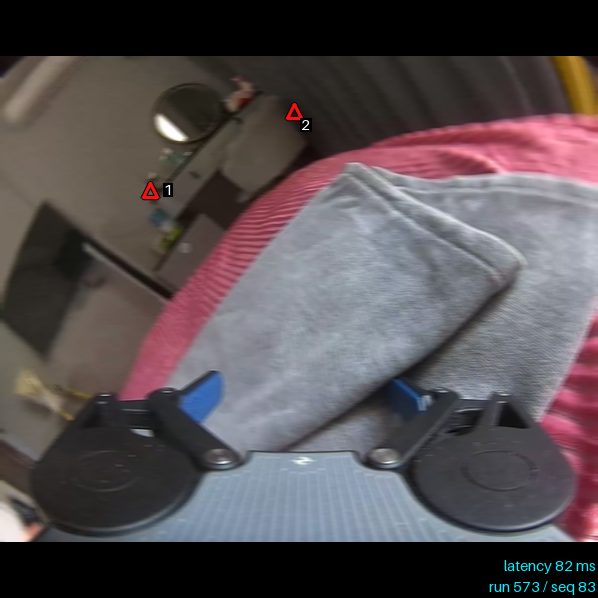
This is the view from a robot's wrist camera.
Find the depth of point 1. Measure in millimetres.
about 1407 millimetres
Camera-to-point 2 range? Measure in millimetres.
about 1215 millimetres
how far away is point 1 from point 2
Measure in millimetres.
about 944 millimetres
